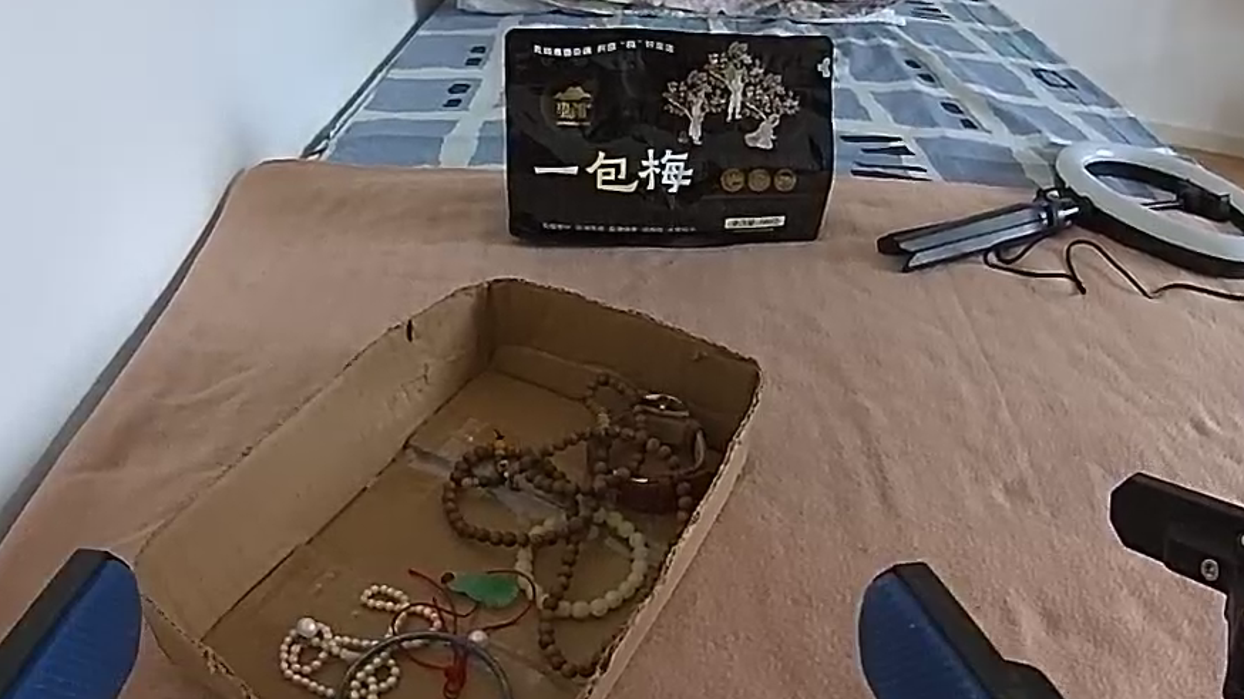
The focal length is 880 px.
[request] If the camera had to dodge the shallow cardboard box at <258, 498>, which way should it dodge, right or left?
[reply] right
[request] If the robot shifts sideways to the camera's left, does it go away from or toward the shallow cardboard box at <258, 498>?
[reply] toward
